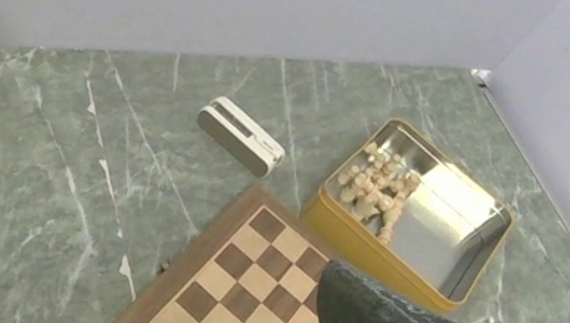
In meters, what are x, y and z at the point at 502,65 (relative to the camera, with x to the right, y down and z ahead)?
(0.324, -0.145, 1.067)

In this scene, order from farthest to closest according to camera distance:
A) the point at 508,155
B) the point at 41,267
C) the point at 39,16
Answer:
the point at 508,155, the point at 39,16, the point at 41,267

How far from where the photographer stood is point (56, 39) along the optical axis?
0.70 m

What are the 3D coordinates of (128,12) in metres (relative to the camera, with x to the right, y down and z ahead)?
(-0.179, -0.170, 0.713)

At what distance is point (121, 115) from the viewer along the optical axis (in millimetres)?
692

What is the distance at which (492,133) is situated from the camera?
3.181 ft

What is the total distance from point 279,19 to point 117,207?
332 millimetres

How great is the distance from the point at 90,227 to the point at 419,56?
577mm

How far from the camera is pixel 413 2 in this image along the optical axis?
2.870 feet

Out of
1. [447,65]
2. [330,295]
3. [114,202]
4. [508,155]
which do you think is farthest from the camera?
[447,65]

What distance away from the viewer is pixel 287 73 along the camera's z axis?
2.813 feet

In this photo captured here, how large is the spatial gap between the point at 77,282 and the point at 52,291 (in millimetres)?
25

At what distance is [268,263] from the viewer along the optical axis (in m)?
0.63

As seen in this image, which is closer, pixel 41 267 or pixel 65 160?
pixel 41 267

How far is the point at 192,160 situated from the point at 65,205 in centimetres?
15.8

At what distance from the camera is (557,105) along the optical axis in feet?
3.25

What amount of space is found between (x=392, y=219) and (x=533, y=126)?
37.6 centimetres

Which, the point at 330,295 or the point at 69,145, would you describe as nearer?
the point at 330,295

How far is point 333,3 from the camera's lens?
0.82 m

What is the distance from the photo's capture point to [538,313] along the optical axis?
79.2 cm

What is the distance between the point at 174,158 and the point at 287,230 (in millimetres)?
145

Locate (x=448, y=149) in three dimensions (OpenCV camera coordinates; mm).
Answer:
(209, -14, 903)

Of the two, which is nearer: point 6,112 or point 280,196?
point 6,112
